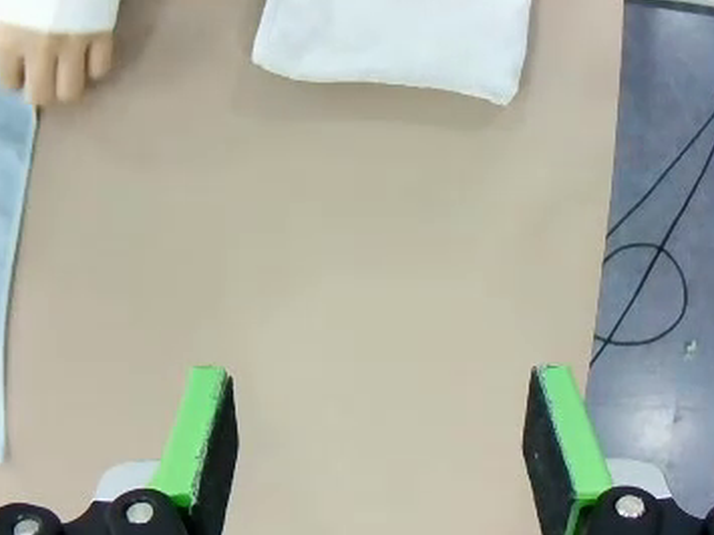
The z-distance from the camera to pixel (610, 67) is 46.8 cm.
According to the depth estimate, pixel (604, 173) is 47.0 cm from the camera.
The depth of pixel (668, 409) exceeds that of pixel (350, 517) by 83.1 cm.
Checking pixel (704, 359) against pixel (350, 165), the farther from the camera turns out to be pixel (704, 359).
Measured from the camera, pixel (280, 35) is 47.0 cm away.
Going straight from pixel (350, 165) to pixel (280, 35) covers 10.1 cm.
